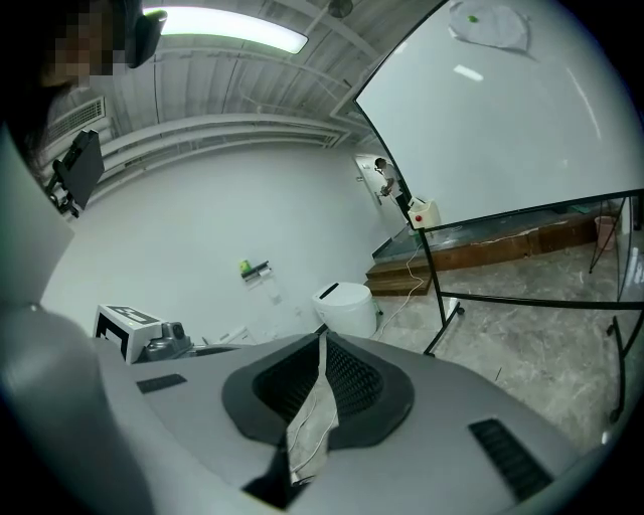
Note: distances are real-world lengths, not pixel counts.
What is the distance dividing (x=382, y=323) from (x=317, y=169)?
2334mm

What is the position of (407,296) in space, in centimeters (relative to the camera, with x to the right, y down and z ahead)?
(100.0, 45.3, 165.0)

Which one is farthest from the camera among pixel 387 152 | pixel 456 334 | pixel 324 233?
pixel 324 233

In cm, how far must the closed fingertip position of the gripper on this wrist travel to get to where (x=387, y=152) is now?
96.0

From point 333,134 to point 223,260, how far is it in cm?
255.5

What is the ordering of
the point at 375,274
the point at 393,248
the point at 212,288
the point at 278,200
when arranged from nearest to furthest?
the point at 212,288, the point at 278,200, the point at 375,274, the point at 393,248

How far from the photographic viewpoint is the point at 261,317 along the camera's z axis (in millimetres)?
1400

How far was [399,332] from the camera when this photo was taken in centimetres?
121.0

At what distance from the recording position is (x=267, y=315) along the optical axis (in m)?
1.438

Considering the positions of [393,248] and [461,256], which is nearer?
[461,256]

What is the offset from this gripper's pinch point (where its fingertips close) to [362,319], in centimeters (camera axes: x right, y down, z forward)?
(36.3, 49.3, 117.3)

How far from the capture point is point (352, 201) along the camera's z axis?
257.9cm

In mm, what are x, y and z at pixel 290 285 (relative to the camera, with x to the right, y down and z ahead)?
(-357, 300, 1649)

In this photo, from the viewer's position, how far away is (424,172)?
0.614m

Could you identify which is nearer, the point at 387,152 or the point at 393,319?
the point at 387,152

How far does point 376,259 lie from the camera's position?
2.594 meters

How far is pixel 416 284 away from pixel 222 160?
2657mm

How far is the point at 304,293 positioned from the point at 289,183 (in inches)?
55.67

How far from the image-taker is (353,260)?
2.312m

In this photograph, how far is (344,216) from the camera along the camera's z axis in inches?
93.36

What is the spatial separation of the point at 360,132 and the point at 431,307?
3.449 m

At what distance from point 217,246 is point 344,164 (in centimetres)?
263.8

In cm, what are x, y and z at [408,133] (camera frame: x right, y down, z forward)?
(41.7, -61.0, 56.4)

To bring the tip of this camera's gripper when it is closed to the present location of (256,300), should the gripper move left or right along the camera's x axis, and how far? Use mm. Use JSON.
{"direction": "left", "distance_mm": 647}

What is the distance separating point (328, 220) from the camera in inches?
84.80

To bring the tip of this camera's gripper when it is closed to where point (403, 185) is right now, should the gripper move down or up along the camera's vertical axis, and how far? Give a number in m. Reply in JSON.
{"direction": "up", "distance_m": 0.459}

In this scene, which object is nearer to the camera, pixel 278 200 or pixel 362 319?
pixel 362 319
